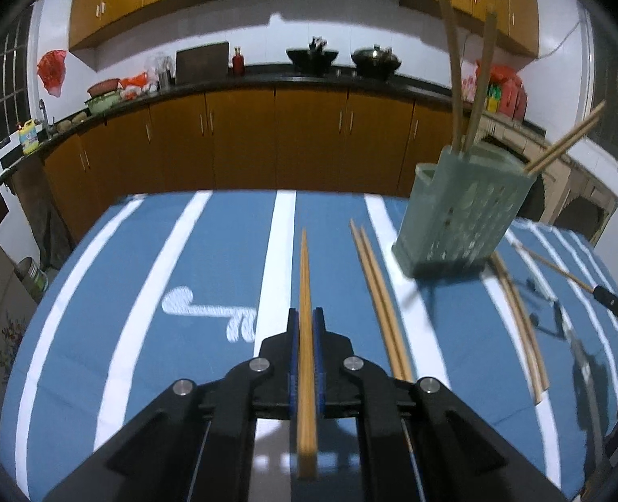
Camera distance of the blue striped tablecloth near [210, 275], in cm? ~24.1 centimetres
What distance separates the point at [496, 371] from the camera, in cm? ~16.4 centimetres
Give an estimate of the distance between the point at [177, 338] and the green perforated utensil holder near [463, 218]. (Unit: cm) ~28.1 centimetres
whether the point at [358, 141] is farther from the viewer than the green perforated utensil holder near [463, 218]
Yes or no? yes
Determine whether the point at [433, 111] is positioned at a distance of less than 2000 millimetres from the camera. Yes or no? yes
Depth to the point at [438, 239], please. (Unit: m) ~0.218 metres
